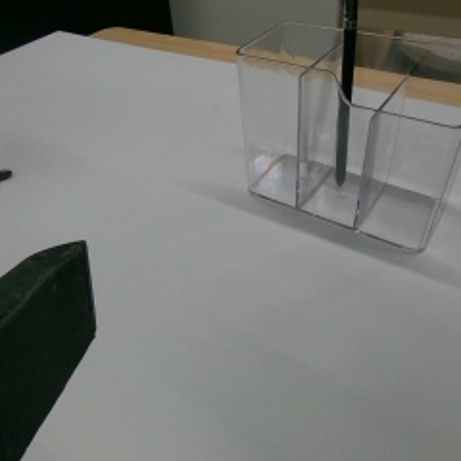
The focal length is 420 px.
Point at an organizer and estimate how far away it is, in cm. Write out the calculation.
Location: (423, 79)
Endpoints: (238, 74), (460, 154)
Span in pixels = sqrt((460 - 238)**2 + (154 - 74)**2) = 236 px
Physical span ~ 12.7 cm
Depth = focal length * physical span / span in pixels = 420 * 12.7 / 236 = 22.6 cm
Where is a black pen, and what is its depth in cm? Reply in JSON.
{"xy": [346, 39], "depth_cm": 24.5}
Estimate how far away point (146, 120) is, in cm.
39.7
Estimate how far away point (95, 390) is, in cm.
20.0
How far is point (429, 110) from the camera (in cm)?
24.8
